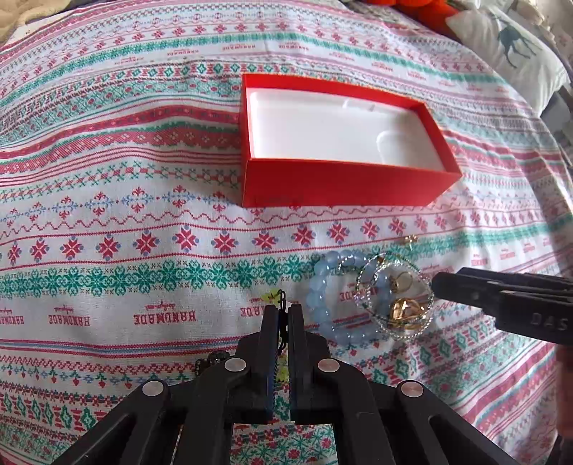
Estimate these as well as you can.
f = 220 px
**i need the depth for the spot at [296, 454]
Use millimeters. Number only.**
121

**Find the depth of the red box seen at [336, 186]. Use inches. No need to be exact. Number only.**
7

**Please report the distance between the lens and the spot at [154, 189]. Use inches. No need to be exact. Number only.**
7

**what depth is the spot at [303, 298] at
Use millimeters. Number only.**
179

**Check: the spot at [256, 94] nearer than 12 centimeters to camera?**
No.

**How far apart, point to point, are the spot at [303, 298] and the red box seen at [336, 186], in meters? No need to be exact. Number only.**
0.08

